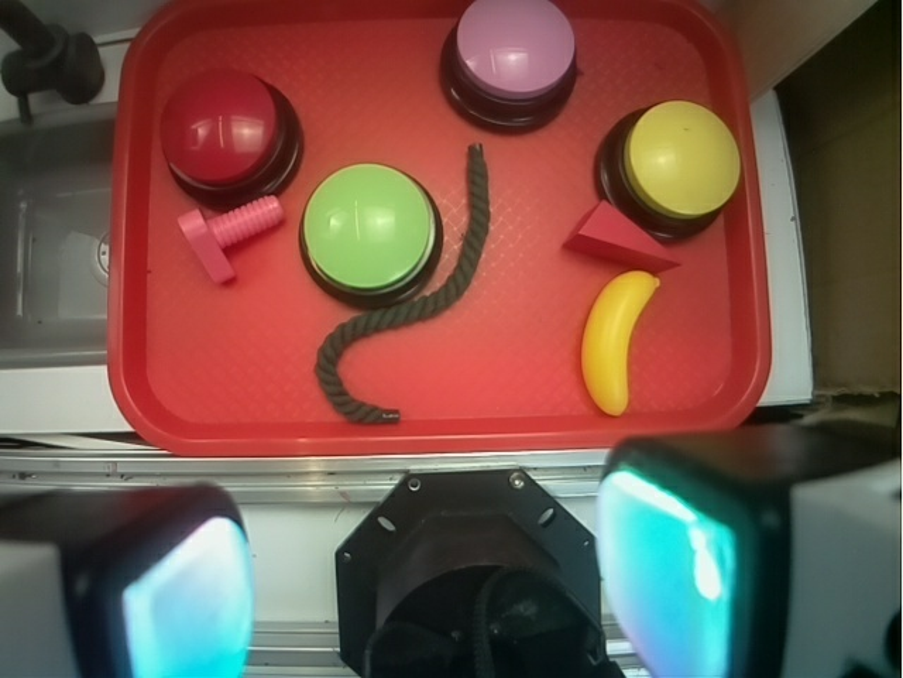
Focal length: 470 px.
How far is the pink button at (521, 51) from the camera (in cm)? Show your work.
Real size ≈ 7.0 cm
Opposite edges: (456, 51), (574, 51)
Size in the image = 574 - 456 = 118 px
Depth = focal length · real size / size in the image = 470 · 7.0 / 118 = 27.9 cm
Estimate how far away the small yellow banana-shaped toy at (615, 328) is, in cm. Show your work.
Real size ≈ 8.2 cm
Opposite edges: (596, 405), (630, 272)
Size in the image = √((630 - 596)² + (405 - 272)²) = 137 px
Depth = focal length · real size / size in the image = 470 · 8.2 / 137 = 28.1 cm
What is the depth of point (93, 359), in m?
0.283
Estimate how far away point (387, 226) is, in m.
0.254
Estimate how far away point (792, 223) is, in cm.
29.8
